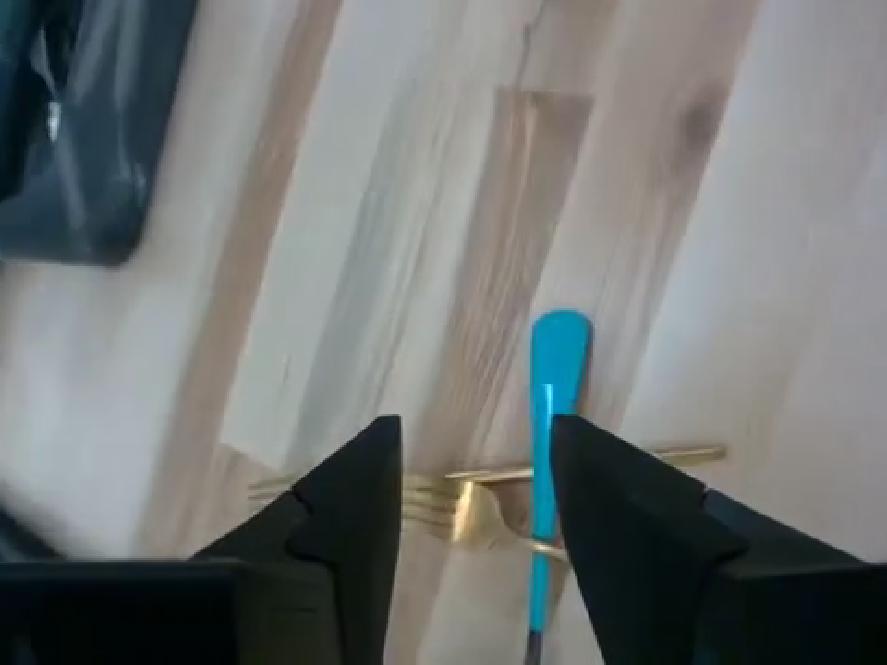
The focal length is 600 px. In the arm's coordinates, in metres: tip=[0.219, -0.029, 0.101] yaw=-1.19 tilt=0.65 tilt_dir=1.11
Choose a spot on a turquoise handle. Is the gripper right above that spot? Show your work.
Turquoise handle: at (560, 333)
Spot straight below the gripper: (598, 426)
Error right in the picture: about -0.011 m
Error up in the picture: about 0.034 m
Picture right, in the arm's axes = (cos(yaw), sin(yaw)) = (cos(-1.19), sin(-1.19)) = (0.372, -0.928)
Picture up, in the arm's axes = (-sin(yaw), cos(yaw)) = (0.928, 0.372)
Move = error right * picture right + error up * picture up = -0.011 * (0.372, -0.928) + 0.034 * (0.928, 0.372) = (0.027, 0.023) m
New position = tip + move = (0.219, -0.029) + (0.027, 0.023) = (0.246, -0.006) m
Length of the move = sqrt(0.027^2 + 0.023^2) = 0.035 m
Lined up (within 0.02 m)? 0.035 >= 0.02, so no
